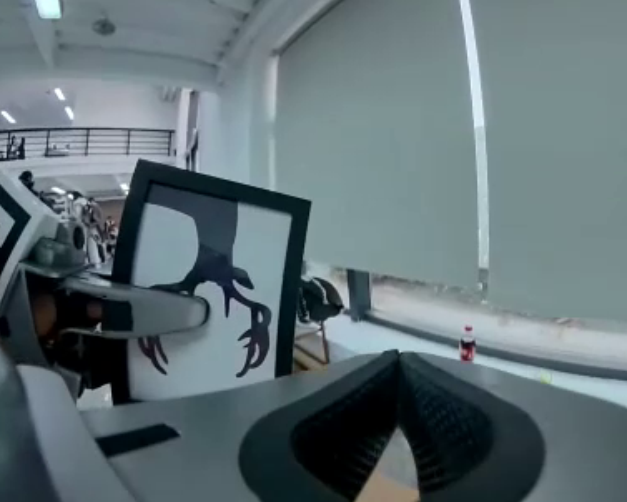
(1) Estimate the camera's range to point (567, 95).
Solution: 49.7 cm
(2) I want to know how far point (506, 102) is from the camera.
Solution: 70.4 cm
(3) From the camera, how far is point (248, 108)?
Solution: 229.6 cm
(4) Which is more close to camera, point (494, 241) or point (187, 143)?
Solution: Point (494, 241)
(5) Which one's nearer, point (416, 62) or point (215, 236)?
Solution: Point (215, 236)
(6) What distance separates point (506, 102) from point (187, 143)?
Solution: 801.2 cm
